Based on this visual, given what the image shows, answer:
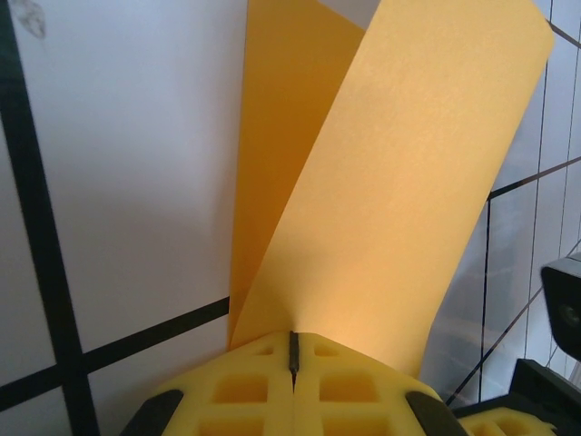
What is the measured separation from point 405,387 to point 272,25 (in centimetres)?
8.1

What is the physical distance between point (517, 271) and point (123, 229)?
264 mm

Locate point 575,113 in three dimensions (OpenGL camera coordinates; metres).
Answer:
(0.260, 0.096, -0.323)

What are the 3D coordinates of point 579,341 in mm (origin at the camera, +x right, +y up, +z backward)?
(118, -49, -144)

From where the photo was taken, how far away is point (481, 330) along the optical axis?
20.7cm

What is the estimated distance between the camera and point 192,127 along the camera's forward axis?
0.071 meters

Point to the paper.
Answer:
(389,182)

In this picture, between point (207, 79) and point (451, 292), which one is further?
point (451, 292)

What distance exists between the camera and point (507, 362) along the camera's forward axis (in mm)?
253

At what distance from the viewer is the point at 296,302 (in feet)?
0.298

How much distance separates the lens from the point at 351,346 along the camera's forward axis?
4.32 inches

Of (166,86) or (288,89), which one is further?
(288,89)

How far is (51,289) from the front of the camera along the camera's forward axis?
58 millimetres

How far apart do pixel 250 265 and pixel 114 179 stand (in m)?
0.036

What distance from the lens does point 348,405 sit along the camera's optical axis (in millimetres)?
60

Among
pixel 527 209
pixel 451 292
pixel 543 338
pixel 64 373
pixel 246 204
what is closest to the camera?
pixel 64 373

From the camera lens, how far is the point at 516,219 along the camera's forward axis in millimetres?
232

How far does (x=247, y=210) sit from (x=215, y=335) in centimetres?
2.9
